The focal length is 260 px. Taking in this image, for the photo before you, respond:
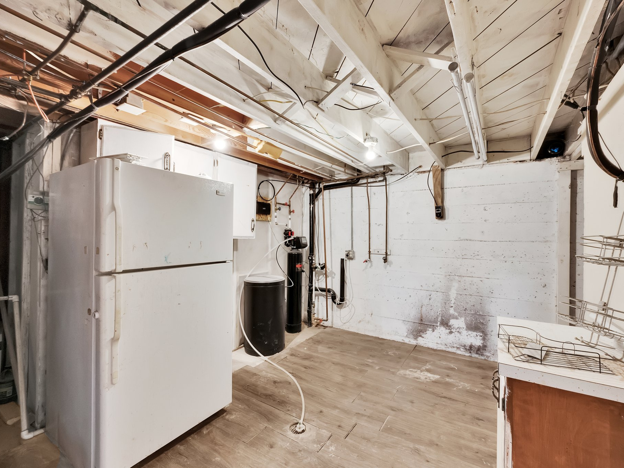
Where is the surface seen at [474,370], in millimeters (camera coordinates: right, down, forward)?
(1696, 1415, 2602)

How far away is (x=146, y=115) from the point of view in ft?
6.25

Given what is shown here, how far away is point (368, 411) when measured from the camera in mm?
2020

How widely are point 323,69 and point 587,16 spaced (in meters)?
1.20

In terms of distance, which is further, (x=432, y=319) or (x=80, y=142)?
(x=432, y=319)

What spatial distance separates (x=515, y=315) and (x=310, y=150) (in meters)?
2.85

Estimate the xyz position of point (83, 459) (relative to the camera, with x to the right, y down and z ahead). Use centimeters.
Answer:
(-125, 125, 145)

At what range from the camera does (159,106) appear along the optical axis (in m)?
1.81

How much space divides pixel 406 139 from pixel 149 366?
300 cm

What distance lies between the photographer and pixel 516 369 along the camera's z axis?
0.81 metres

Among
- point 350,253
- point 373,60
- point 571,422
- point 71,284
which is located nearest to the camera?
point 571,422

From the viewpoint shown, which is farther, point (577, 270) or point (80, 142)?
point (577, 270)

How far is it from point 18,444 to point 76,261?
1313mm

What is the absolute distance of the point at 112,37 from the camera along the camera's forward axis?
113 cm

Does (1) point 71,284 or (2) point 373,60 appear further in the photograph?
(1) point 71,284

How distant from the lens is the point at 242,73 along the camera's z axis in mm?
1541

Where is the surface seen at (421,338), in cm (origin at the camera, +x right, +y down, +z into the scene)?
(142, 133, 323)

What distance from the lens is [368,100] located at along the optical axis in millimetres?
1912

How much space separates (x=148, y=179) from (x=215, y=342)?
4.00 feet

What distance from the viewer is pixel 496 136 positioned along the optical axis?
2.73 meters

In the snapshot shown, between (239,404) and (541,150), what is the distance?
12.3ft

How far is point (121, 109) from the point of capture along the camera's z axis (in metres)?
1.70

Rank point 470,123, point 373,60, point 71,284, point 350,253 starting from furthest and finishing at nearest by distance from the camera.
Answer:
point 350,253 > point 470,123 > point 71,284 > point 373,60
